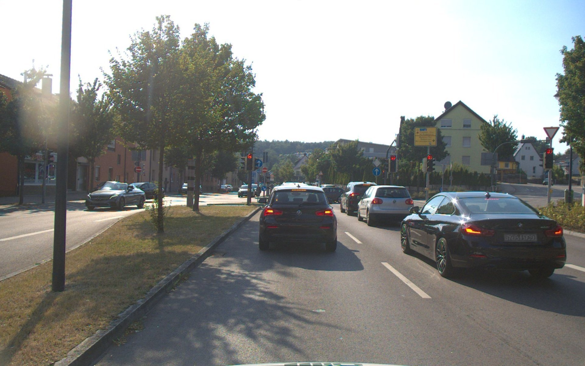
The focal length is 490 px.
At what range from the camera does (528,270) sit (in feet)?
24.9

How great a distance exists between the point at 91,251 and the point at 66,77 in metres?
4.50

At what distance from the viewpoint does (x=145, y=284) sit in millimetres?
6555

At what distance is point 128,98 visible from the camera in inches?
432

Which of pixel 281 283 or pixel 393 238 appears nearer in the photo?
pixel 281 283

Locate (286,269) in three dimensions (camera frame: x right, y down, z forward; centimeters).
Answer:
(-19, 151, 866)

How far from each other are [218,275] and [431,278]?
3.51m

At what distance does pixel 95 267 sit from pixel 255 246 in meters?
4.63

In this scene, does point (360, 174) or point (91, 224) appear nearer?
point (91, 224)

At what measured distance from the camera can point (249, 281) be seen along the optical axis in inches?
302

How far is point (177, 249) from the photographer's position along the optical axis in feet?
32.7

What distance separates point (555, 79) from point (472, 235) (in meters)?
17.5

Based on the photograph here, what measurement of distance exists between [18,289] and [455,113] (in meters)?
75.6

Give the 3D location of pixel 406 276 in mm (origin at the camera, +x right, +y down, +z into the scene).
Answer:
(1835, 1540, 8289)

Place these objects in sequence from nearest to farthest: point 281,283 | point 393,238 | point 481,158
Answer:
point 281,283, point 393,238, point 481,158

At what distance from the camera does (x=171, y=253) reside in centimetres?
947

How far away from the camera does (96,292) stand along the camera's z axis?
5.96 meters

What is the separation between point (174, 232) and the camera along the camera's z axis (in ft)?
43.0

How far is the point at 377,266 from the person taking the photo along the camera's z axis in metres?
9.10

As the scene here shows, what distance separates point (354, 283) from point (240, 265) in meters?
2.39

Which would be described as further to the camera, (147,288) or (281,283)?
(281,283)

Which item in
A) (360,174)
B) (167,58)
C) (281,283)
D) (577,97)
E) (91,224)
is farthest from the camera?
(360,174)

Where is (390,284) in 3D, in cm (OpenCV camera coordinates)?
(144, 153, 759)
